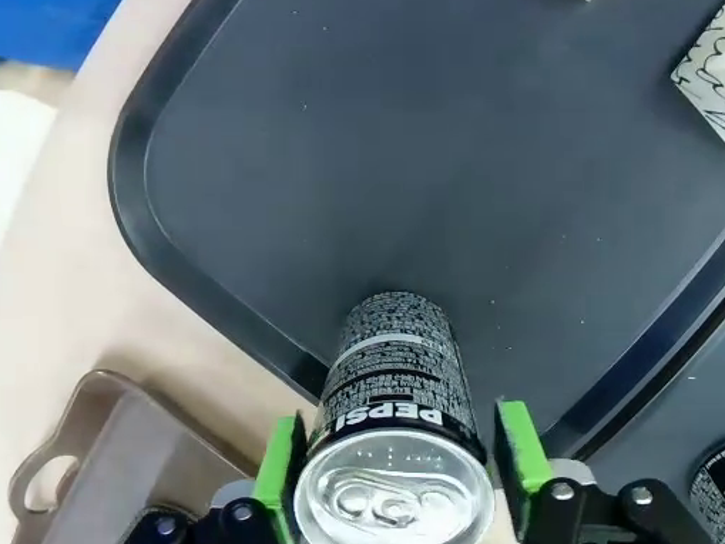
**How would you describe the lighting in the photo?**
The scene is brightly and fairly evenly lit.

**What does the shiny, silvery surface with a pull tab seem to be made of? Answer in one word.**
Metal

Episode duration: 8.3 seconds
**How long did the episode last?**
The episode lasted 8.3 seconds.

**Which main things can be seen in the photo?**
Drink cans, trays, gripper jaws

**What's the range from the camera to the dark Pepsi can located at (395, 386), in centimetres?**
12.5 centimetres, roughly.

